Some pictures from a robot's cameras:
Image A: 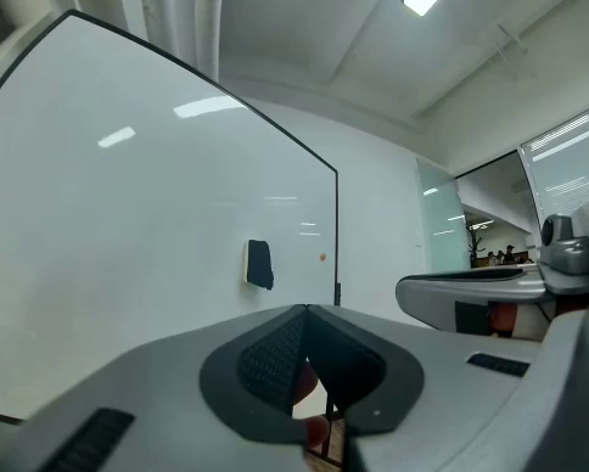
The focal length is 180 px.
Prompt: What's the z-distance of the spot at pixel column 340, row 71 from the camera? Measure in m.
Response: 1.78 metres.

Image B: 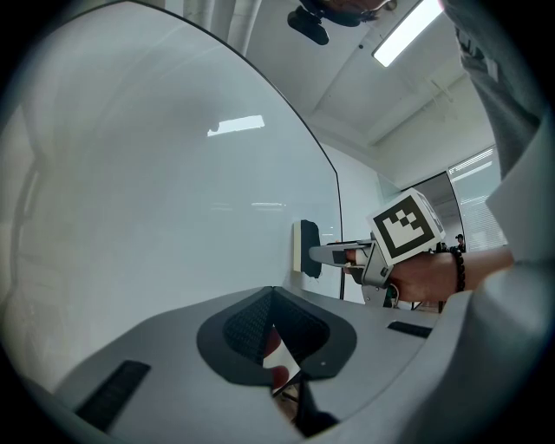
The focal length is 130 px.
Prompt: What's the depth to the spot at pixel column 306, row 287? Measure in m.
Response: 0.32 metres.

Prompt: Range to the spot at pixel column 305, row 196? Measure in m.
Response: 0.38 metres.

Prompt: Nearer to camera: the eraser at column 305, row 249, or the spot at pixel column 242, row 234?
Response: The spot at pixel column 242, row 234.

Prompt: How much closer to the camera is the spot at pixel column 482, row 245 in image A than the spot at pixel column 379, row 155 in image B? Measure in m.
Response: 0.34 metres.

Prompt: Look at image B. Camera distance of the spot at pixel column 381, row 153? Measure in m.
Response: 2.29 metres.

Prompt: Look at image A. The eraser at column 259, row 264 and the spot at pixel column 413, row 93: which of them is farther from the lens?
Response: The spot at pixel column 413, row 93.

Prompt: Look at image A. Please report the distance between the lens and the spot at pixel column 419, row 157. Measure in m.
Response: 1.87 metres.

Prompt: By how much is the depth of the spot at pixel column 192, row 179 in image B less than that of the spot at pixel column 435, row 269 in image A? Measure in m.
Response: 1.55 metres.

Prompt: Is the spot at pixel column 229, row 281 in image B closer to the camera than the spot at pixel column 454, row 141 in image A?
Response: Yes.

